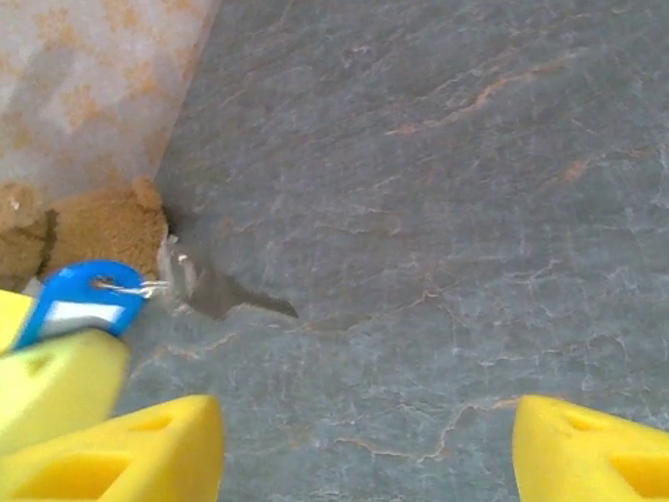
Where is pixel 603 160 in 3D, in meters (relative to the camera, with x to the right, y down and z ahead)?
(0.202, -0.067, 0.388)

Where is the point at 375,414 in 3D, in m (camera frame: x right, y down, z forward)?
(0.034, 0.133, 0.446)

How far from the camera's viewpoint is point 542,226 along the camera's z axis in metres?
0.40

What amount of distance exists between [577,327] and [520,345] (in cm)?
4.2

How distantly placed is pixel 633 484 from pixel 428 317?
370 mm

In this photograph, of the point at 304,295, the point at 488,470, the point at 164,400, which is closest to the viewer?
the point at 488,470

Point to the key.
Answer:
(193, 280)

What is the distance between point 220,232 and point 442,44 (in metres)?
0.32

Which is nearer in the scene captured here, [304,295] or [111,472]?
[111,472]

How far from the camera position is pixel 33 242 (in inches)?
23.01

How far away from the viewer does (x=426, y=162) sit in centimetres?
48.2

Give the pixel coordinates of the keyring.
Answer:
[87,290]

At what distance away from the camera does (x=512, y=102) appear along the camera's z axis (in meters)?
0.45

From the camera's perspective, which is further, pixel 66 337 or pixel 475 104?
pixel 475 104

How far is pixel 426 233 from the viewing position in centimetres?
46.2

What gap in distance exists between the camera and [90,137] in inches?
28.89

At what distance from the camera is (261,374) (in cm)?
52.9

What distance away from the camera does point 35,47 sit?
0.67 m

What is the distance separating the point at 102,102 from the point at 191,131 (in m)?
0.13
